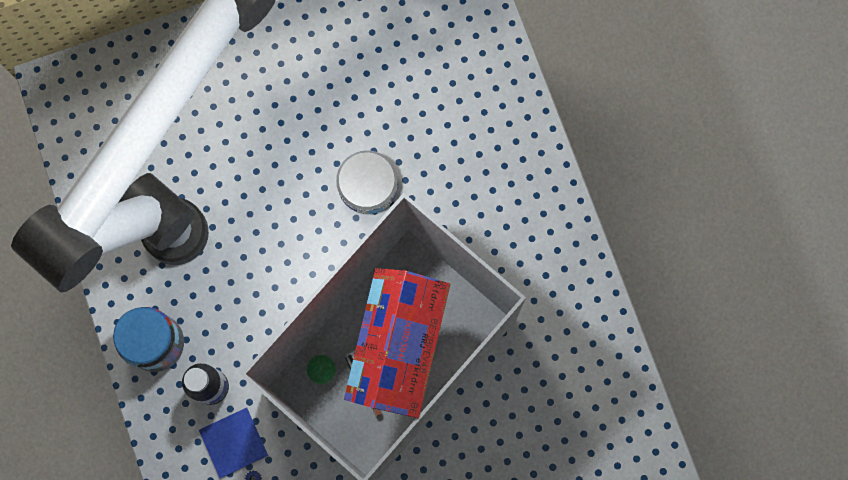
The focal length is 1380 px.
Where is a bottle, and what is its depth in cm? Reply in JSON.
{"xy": [205, 384], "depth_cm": 177.7}
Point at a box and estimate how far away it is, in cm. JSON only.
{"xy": [397, 342], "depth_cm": 165.2}
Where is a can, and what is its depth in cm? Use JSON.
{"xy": [367, 182], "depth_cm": 191.2}
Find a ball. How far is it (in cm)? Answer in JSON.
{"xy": [321, 369], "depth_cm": 185.8}
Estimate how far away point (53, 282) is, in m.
1.565
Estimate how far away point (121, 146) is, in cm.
162.1
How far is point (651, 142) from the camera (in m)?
2.613
